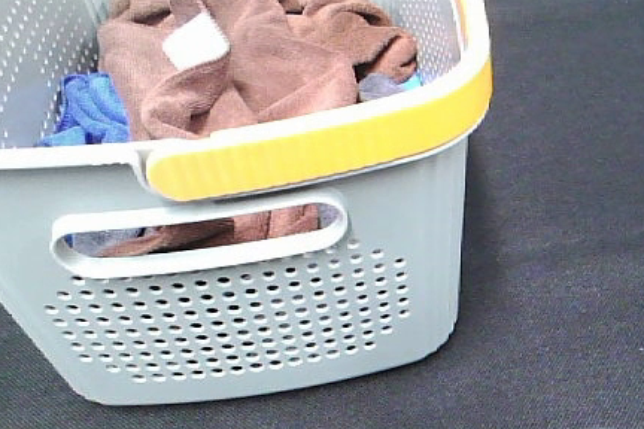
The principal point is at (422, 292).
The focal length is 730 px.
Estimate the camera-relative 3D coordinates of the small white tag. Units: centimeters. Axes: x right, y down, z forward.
(-13.5, -15.0, 44.5)
